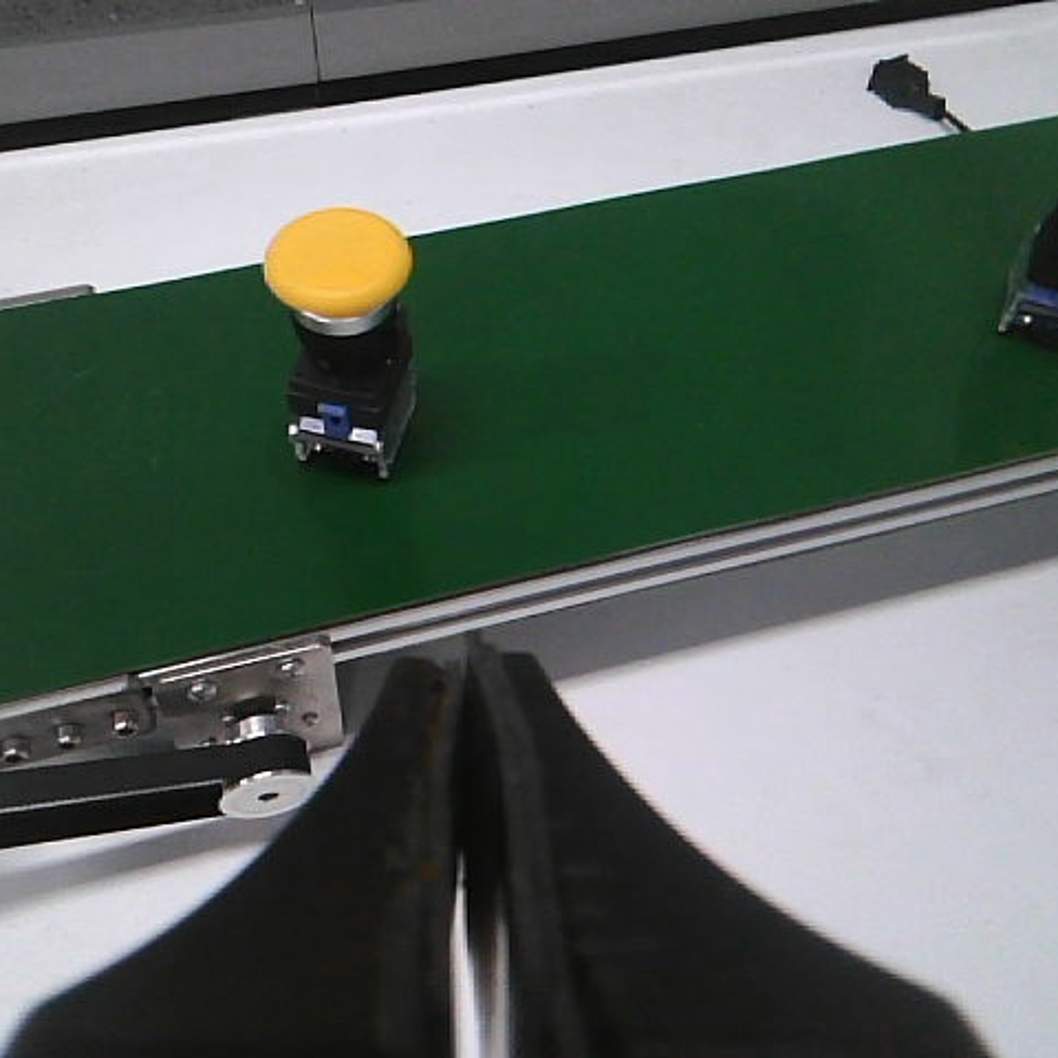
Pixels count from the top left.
Input: Guess how far the yellow button at 336,263 is from the lens.
Output: 10.8 in
Input: the yellow button at 336,263, width
Output: 1.5 in
